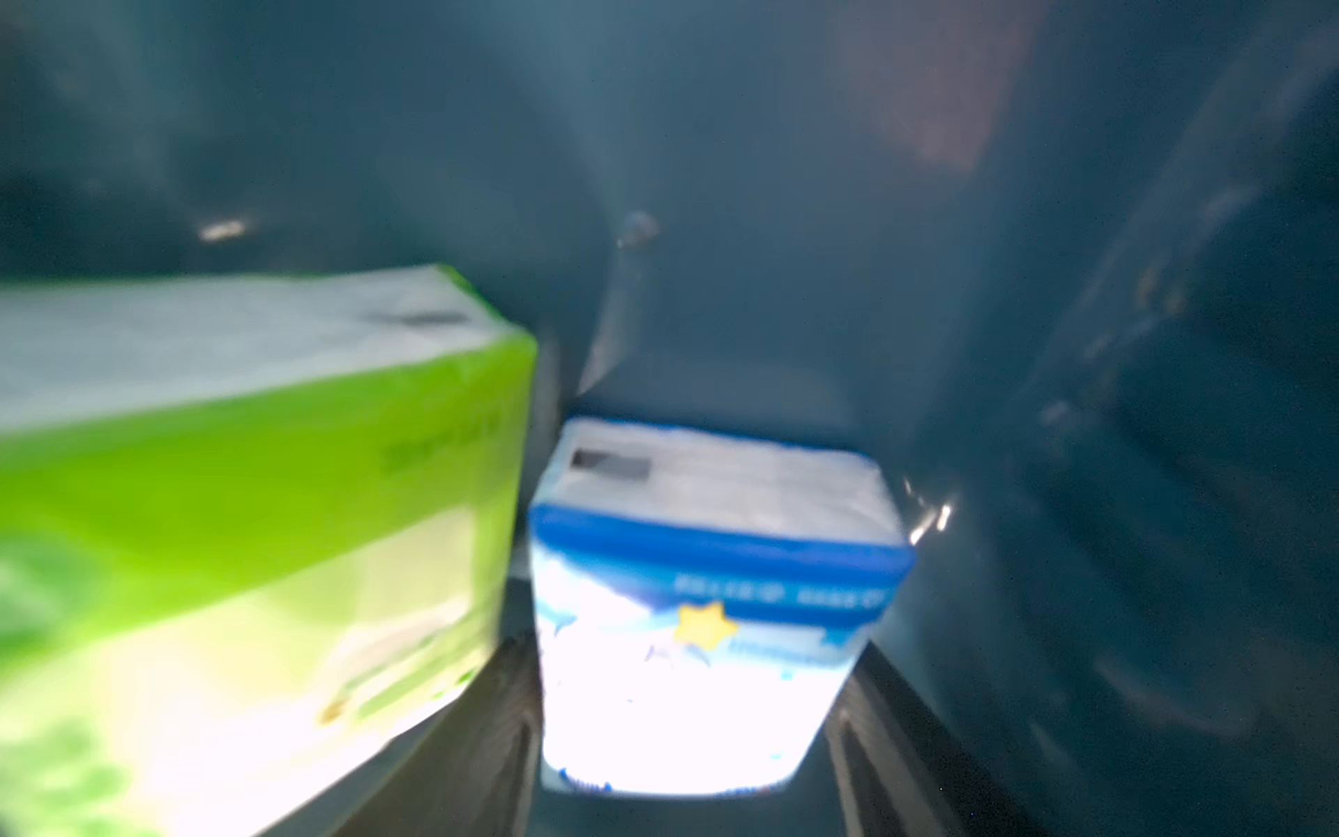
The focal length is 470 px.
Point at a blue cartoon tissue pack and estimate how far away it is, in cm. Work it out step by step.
Location: (690, 553)
Edges: (535, 601), (872, 624)
Size in pixels = sqrt((872 - 535)^2 + (624 - 601)^2) = 338 px
Real size: about 4.8 cm
Depth = focal length * real size / size in pixels = 470 * 4.8 / 338 = 6.7 cm
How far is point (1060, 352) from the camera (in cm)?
7.2
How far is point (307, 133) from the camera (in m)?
0.061
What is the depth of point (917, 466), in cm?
8.4
